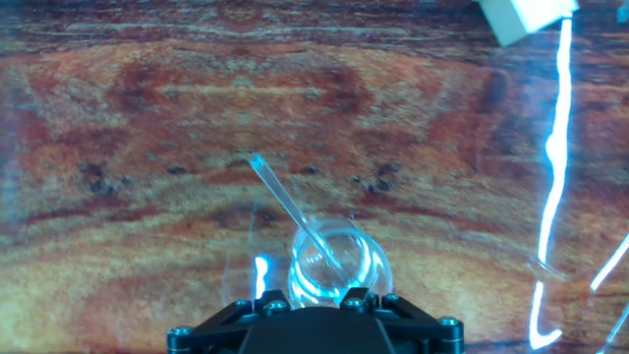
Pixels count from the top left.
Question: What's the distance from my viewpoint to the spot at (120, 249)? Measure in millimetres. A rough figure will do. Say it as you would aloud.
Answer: Five hundred five millimetres.

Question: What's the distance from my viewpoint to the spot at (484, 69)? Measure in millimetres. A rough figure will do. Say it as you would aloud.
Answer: Five hundred twenty millimetres.

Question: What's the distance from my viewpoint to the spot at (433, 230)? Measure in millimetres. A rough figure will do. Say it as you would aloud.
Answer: Five hundred twenty-five millimetres.

